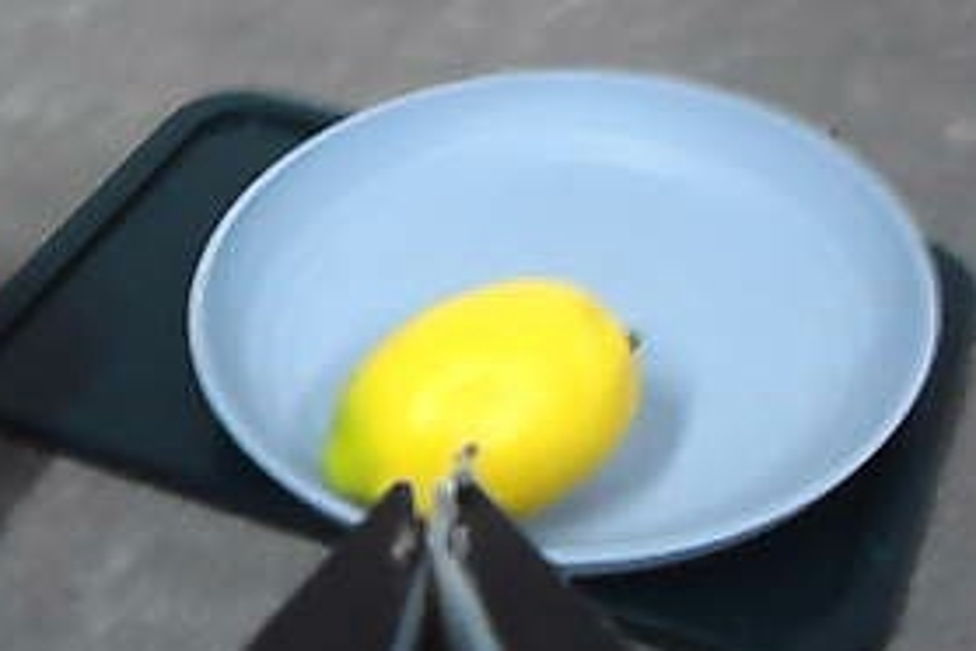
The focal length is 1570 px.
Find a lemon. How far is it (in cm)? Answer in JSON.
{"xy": [512, 379], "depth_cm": 36.5}
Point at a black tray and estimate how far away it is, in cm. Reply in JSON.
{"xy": [68, 362], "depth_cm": 45.4}
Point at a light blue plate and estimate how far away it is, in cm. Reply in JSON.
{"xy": [767, 267], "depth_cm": 45.3}
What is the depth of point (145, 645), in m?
0.381
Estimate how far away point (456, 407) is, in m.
0.362
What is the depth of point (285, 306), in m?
0.450
